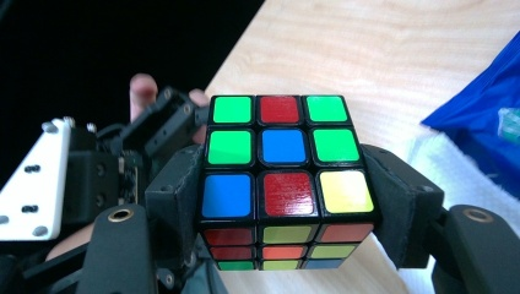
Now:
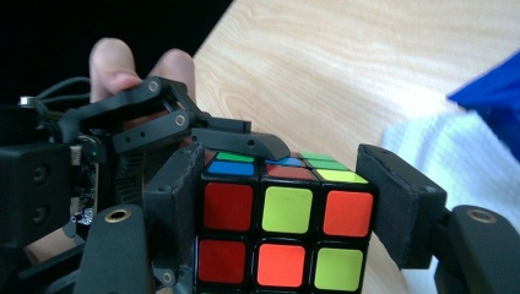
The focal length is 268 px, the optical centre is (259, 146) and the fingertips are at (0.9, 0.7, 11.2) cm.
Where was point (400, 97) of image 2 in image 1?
[384, 124]
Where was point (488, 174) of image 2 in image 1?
[460, 184]
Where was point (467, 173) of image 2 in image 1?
[445, 184]
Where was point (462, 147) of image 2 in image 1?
[437, 163]
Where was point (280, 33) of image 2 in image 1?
[276, 75]
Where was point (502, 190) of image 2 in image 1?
[473, 196]
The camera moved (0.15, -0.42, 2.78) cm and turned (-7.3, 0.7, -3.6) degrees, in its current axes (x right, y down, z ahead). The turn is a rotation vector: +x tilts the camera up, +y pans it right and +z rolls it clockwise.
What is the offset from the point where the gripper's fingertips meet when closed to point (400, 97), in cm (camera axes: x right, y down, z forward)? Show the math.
Same point in image 1: (384, 124)
Lens distortion: small
Without the rotation = (384, 124) rotated by (7.3, -0.7, 3.6) degrees = (384, 97)
Parallax in x = 384 - 400 = -16 px
Pixels from centre = 384 - 259 = 125 px
Depth = (focal length × move right - pixels from centre × move ahead) / parallax = (268 × 0.15 - 125 × 2.78) / (-16) = (40.2 - 347.5) / (-16) = -307.3 / (-16) = 19.2 cm
Right of the camera = (x - centre x) × depth / focal length = (400 - 259) × 19.2 / 268 = 10.1 cm
Down from the camera = (y - centre y) × depth / focal length = (97 - 146) × 19.2 / 268 = -3.5 cm
From the fingertips = (right, down, depth) - fingertips = (10.1, -3.5, 19.2) - (0.9, 0.7, 11.2) = (9.2, -4.2, 8.0) cm
If I closed now, would that point be between the fingertips? no
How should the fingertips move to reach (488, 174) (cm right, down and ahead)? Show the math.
Same point in image 1: (460, 184)
Lens distortion: small
Without the rotation = (460, 184) rotated by (7.3, -0.7, 3.6) degrees = (451, 162)
Parallax in x = 451 - 488 = -37 px
Pixels from centre = 451 - 259 = 192 px
Depth = (focal length × move right - pixels from centre × move ahead) / parallax = (268 × 0.15 - 192 × 2.78) / (-37) = (40.2 - 533.76) / (-37) = -493.56 / (-37) = 13.3 cm
Right of the camera = (x - centre x) × depth / focal length = (488 - 259) × 13.3 / 268 = 11.4 cm
Down from the camera = (y - centre y) × depth / focal length = (174 - 146) × 13.3 / 268 = 1.4 cm
From the fingertips = (right, down, depth) - fingertips = (11.4, 1.4, 13.3) - (0.9, 0.7, 11.2) = (10.5, 0.7, 2.1) cm
If I closed now, would that point be between the fingertips? no
